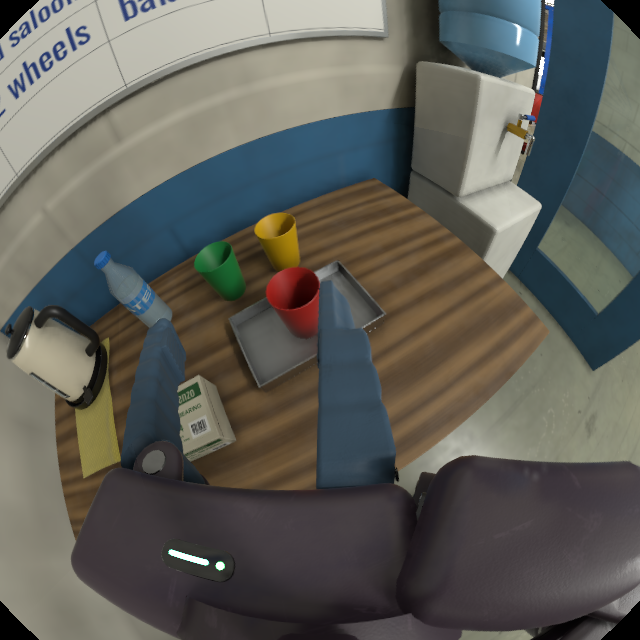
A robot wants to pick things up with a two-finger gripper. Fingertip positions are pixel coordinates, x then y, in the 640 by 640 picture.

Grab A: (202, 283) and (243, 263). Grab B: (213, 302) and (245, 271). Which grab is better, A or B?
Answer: A

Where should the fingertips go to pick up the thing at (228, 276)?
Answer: [[203, 288], [244, 262]]

